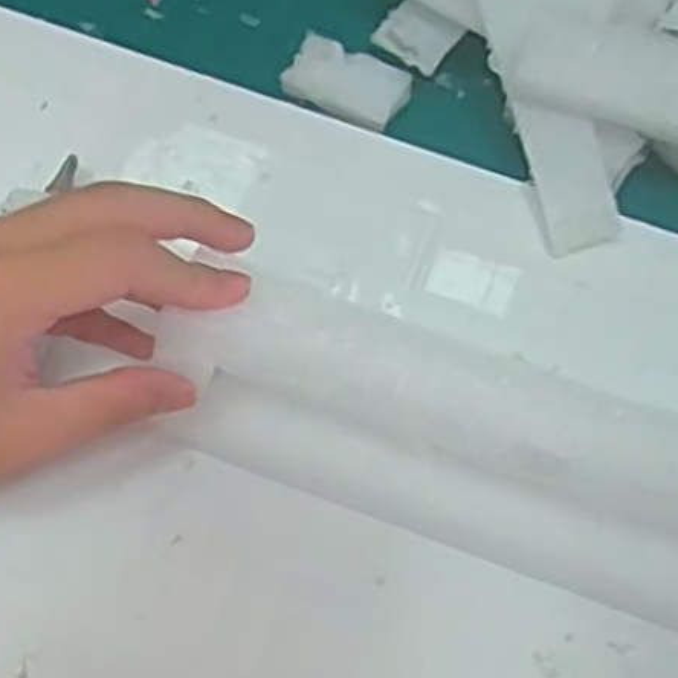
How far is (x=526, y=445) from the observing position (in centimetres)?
29.9

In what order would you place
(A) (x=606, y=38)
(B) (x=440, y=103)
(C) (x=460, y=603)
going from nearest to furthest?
(C) (x=460, y=603), (A) (x=606, y=38), (B) (x=440, y=103)

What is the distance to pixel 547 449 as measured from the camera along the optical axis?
0.984ft

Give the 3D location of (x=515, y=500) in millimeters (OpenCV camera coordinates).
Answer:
(58, 54, 333)

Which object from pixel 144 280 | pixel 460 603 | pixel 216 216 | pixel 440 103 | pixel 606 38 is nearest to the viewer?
pixel 144 280

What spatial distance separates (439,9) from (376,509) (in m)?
0.217

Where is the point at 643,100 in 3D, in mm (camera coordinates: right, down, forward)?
(115, -89, 407)

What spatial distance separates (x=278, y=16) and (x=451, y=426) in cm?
25.5

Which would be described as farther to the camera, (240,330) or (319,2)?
(319,2)

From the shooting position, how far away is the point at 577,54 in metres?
0.405

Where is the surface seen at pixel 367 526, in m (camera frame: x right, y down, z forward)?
(0.010, 0.070, 0.368)

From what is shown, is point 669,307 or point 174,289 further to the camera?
point 669,307

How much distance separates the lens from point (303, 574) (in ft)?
1.186

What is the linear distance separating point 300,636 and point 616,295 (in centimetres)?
19.2

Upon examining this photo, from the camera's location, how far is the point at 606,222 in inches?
16.78

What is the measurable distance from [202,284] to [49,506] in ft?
0.385

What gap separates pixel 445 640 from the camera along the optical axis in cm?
35.8

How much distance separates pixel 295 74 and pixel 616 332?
6.96 inches

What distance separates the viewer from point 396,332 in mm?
318

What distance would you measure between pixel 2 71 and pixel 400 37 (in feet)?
0.572

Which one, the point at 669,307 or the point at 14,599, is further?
the point at 669,307

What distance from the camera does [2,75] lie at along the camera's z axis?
43.8 cm

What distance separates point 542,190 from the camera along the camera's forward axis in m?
0.425
